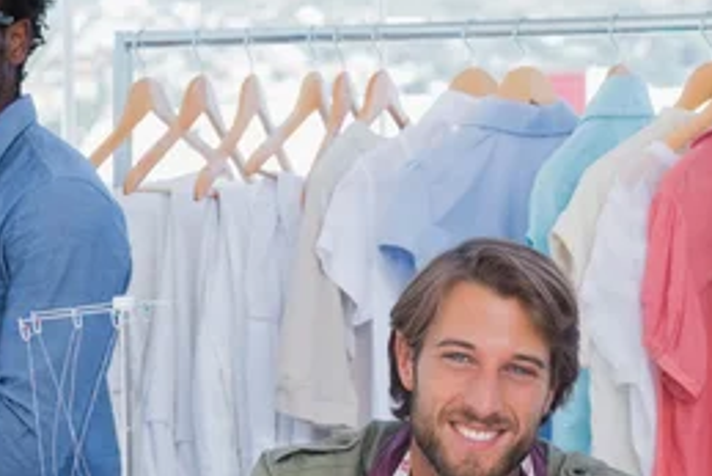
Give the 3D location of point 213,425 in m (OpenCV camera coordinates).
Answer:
(-0.26, 0.34, 4.40)

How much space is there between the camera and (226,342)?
174 inches

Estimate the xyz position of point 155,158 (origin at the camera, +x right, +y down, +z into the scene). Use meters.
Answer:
(-0.38, -0.15, 4.62)

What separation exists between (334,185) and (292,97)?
0.84 m

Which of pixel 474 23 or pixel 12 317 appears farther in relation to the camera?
pixel 474 23

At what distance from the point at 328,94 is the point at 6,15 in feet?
4.28

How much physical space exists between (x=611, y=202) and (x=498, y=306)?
1.19 m

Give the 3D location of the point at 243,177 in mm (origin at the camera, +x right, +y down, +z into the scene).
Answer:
(-213, -114, 4604)

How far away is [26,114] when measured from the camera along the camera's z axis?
3572mm

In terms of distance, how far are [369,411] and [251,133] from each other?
1.20 metres

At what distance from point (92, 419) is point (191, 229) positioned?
114 cm

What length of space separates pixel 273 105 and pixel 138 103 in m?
0.67

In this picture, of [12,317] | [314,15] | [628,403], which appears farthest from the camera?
[314,15]

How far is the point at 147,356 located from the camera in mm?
4427

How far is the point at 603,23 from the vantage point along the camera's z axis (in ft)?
14.1

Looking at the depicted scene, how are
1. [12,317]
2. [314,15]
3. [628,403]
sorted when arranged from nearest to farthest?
[12,317]
[628,403]
[314,15]

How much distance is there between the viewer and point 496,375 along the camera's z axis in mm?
2865

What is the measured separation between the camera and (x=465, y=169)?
13.9 ft

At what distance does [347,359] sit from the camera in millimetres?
4326

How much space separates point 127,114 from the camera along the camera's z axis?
4582 mm

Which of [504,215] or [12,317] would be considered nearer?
[12,317]

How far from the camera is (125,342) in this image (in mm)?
2597
